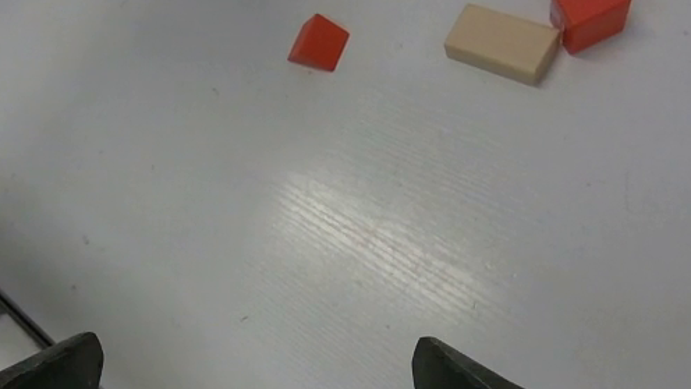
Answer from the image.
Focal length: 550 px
If the small red block at 318,43 is handed over to where the tan bar at 502,43 sits, which way does it travel in the image, left or right?
Answer: Right
Tallying items from right to left across the image, does the small red block at 318,43 get tallied before the red cube at 591,4?
Answer: No
Which way should the gripper drift, left or right, to steer clear of the tan bar at 502,43?
Answer: Left
To look directly at the red cube at 591,4, should a person facing the camera head-on turn right or left?
Answer: Left
